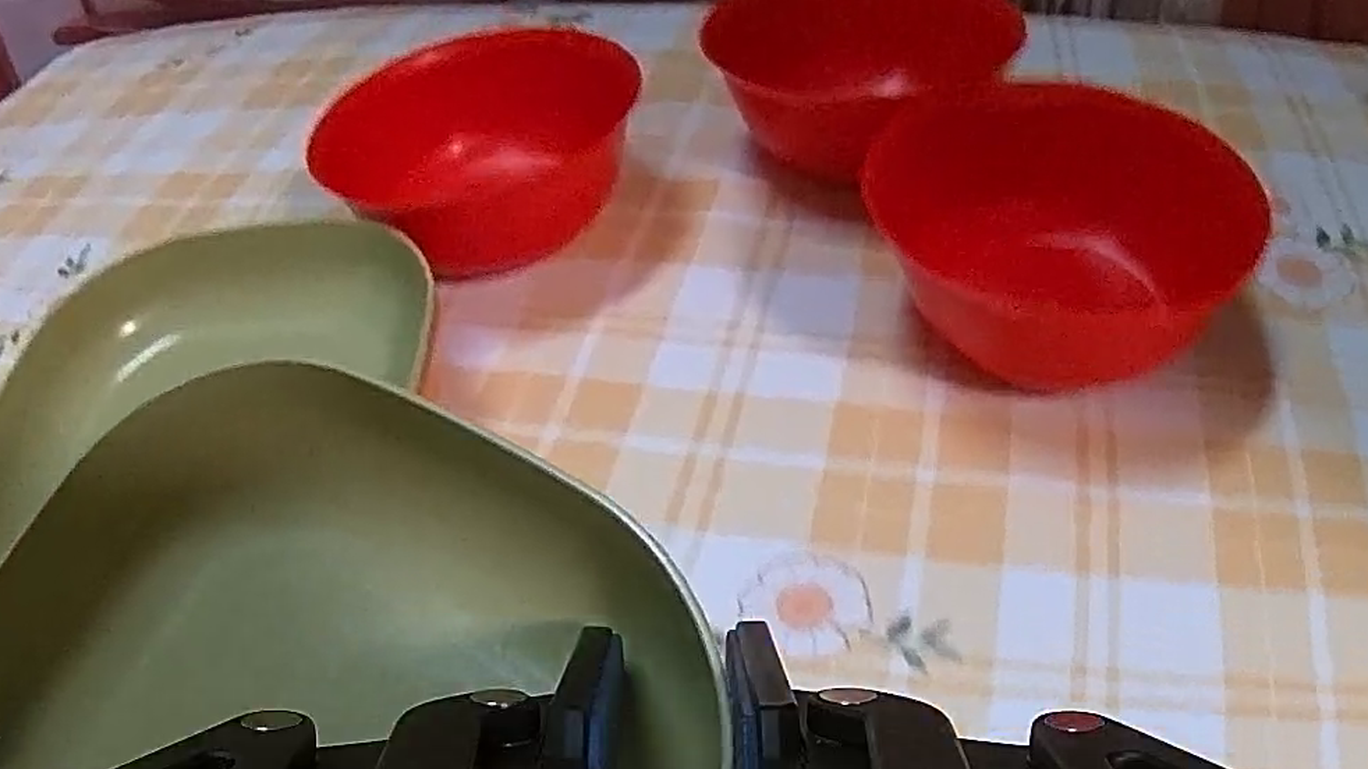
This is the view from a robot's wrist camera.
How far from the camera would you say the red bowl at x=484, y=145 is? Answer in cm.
Approximately 39cm
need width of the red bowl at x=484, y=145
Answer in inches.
Approximately 4in
